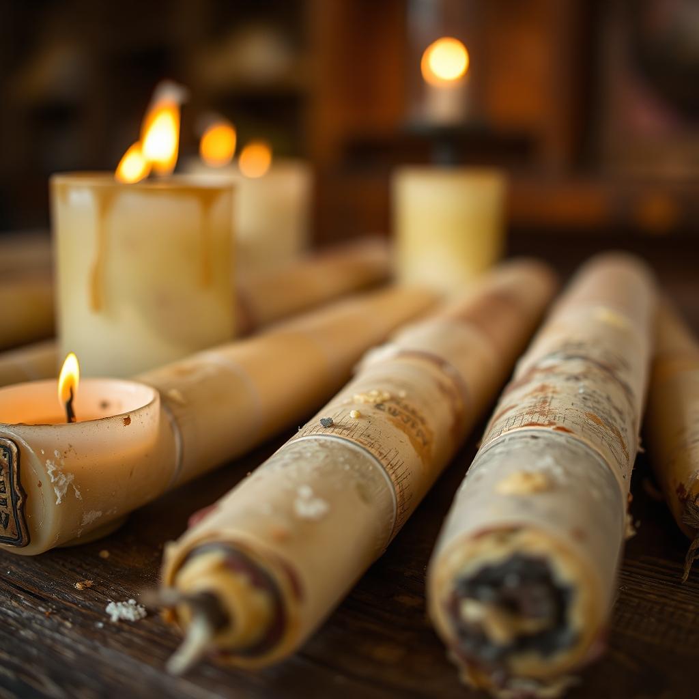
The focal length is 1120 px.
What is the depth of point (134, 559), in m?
0.345
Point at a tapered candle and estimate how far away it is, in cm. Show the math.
Location: (345, 477)
Edges: (171, 667), (543, 267)
Size in pixels = √((543 - 171)² + (667 - 267)²) = 546 px
Actual size ≈ 15.0 cm
Depth = focal length × actual size / size in pixels = 1120 × 15.0 / 546 = 30.8 cm
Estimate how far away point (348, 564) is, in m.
0.294
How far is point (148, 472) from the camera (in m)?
0.346
